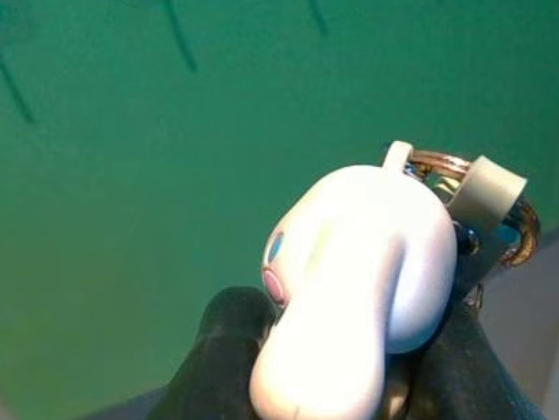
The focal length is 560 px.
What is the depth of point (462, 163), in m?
0.091
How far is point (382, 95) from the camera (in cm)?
39.6
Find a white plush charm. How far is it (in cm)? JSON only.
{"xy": [356, 301], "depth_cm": 6.8}
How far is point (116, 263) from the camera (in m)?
0.385
